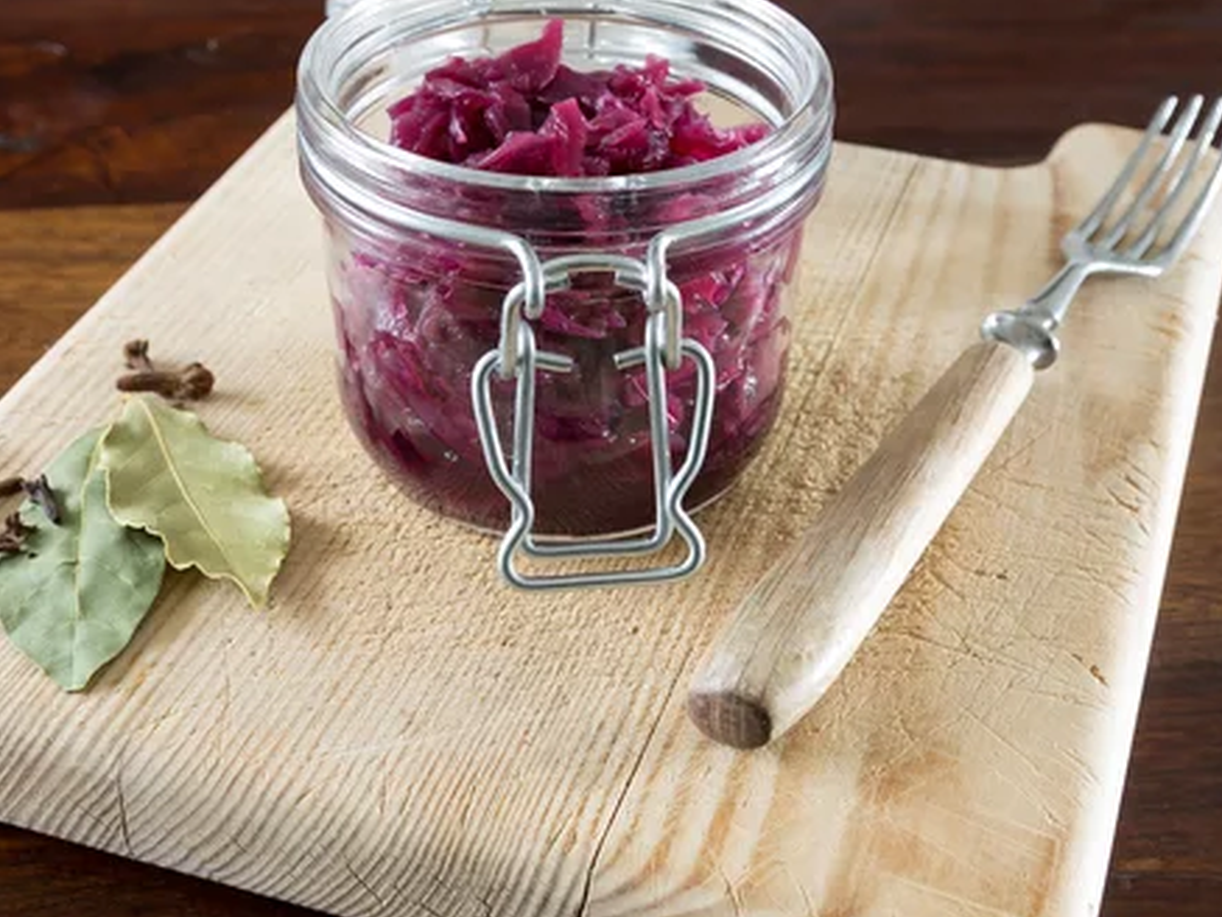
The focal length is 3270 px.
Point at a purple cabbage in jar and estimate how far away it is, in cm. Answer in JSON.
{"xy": [585, 320], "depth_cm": 54.6}
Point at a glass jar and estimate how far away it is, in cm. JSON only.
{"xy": [566, 275], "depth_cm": 53.6}
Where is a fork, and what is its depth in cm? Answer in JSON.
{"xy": [946, 445], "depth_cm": 57.5}
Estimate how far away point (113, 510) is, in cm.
57.9
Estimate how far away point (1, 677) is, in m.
0.556
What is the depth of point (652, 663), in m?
0.559
